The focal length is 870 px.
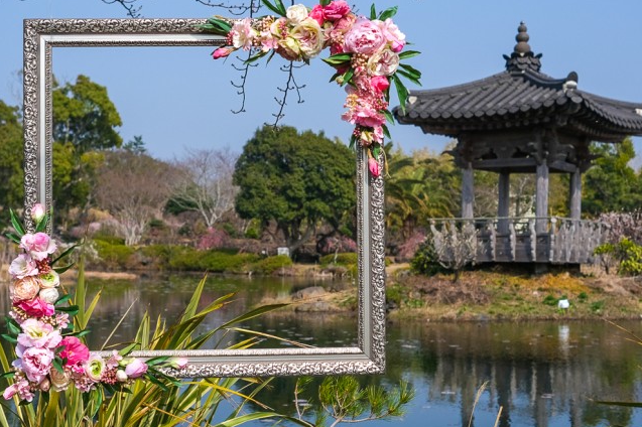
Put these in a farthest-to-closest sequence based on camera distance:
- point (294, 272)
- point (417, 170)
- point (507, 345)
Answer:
point (417, 170)
point (294, 272)
point (507, 345)

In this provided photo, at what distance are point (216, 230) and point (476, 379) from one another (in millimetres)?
12491

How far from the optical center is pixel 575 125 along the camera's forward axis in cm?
1263

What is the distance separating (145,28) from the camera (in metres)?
2.42

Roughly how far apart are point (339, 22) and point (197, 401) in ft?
4.27

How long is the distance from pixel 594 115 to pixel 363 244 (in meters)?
10.8

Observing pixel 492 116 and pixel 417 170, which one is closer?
pixel 492 116

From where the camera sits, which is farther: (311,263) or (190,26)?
(311,263)

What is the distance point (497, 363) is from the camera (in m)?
7.81

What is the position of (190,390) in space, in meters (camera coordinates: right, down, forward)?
(-0.42, 0.58, 2.84)

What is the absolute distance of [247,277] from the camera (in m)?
15.3

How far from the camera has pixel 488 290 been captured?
12013 millimetres

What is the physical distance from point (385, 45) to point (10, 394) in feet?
4.47

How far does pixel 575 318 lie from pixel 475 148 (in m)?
3.21

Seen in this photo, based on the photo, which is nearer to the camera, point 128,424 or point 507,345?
point 128,424

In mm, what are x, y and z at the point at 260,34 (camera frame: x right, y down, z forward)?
(-172, -508, 2455)

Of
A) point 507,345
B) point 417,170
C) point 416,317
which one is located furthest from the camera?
point 417,170

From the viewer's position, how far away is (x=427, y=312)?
11.2 metres

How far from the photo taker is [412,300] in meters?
11.7

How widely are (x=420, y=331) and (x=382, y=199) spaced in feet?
25.1

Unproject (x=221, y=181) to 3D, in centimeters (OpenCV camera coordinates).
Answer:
(-202, -64, 1752)

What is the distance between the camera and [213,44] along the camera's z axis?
247cm

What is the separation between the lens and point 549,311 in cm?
1140
